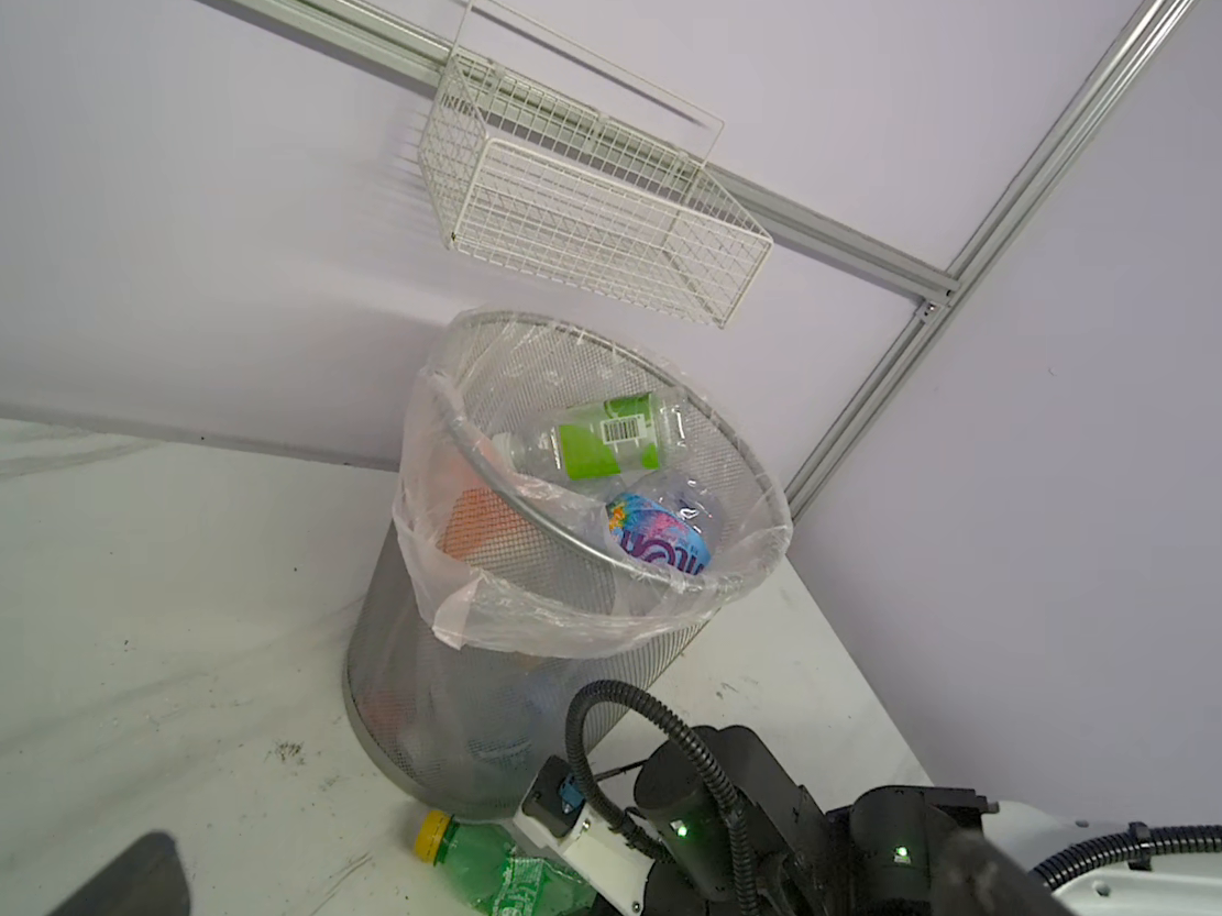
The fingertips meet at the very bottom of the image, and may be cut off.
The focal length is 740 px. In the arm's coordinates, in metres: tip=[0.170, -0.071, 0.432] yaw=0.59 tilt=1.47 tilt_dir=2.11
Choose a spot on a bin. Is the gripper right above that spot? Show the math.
Bin: at (422, 709)
Where the gripper would land: below the picture
Error right in the picture ≈ 0.052 m
Error up in the picture ≈ 0.289 m
Picture right, in the arm's axes = (cos(yaw), sin(yaw)) = (cos(0.59), sin(0.59)) = (0.831, 0.556)
Picture up, in the arm's axes = (-sin(yaw), cos(yaw)) = (-0.556, 0.831)
Move = error right * picture right + error up * picture up = 0.052 * (0.831, 0.556) + 0.289 * (-0.556, 0.831) = (-0.117, 0.269) m
Target = tip + move = (0.170, -0.071) + (-0.117, 0.269) = (0.053, 0.198) m
Distance to move = sqrt((-0.117)^2 + 0.269^2) = 0.293 m
Lined up (within 0.02 m)? 0.293 >= 0.02, so no
